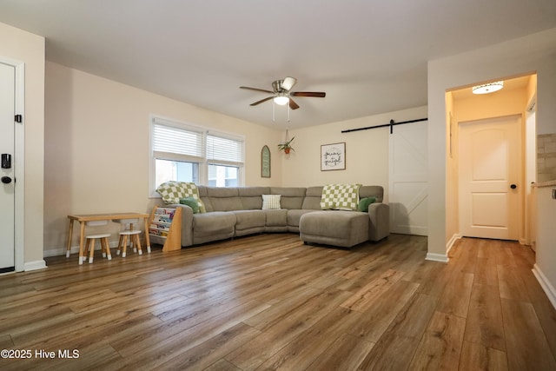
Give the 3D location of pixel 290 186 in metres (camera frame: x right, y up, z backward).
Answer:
(0.33, -0.02, -6.59)

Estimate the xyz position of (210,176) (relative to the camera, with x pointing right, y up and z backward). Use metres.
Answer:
(-1.36, 0.17, -5.13)

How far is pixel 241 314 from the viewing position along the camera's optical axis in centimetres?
162

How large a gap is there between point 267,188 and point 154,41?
3.61m

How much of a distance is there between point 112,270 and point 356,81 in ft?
12.3

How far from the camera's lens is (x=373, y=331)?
4.69 feet

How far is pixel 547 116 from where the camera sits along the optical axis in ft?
7.90

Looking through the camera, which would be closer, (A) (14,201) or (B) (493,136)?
(A) (14,201)

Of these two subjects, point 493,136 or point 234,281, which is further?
point 493,136

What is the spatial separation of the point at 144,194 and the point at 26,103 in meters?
1.77

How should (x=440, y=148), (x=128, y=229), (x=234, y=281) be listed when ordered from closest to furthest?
(x=234, y=281), (x=440, y=148), (x=128, y=229)

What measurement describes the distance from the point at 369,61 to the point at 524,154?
292 centimetres

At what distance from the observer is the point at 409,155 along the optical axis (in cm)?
482

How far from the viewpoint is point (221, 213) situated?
412cm

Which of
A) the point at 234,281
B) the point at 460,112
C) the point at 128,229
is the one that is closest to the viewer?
the point at 234,281

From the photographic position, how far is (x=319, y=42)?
2635 mm

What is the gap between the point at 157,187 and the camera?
4160mm

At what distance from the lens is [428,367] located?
1.13m

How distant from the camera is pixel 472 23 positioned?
2.30 meters

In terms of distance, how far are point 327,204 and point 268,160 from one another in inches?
79.8

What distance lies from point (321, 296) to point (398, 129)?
13.5 feet

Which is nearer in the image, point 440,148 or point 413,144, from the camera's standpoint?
point 440,148

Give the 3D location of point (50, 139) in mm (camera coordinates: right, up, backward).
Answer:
(-2781, 564, -3117)
